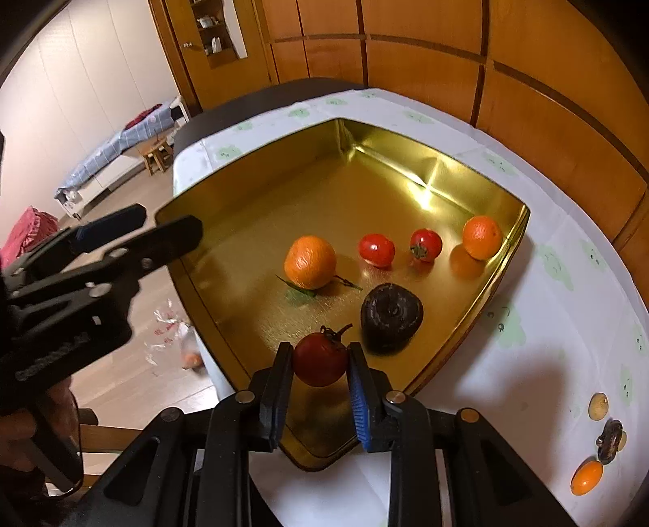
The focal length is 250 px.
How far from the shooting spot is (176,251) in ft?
0.332

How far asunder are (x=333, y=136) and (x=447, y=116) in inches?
11.82

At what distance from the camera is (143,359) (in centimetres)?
75.8

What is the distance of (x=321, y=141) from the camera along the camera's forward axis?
11.87 inches

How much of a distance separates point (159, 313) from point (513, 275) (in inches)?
38.24

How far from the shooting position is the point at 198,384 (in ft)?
2.291

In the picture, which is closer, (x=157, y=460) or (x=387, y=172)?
(x=157, y=460)

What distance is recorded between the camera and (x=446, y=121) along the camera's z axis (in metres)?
0.366

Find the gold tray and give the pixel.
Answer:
(503,260)

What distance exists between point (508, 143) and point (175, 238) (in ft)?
1.787

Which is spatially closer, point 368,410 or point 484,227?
point 368,410

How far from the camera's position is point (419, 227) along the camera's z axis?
9.00 inches

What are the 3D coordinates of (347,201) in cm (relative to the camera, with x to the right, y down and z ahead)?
(3.0, -8.8, 25.7)

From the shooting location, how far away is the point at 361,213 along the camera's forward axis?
0.246 meters

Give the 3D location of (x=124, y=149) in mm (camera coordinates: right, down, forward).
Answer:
(-1572, -1076, 1328)

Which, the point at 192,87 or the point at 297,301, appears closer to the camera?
the point at 297,301

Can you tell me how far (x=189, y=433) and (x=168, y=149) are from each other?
6.918 ft

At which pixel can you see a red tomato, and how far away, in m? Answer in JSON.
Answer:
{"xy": [321, 359], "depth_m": 0.109}

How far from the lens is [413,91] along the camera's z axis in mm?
447
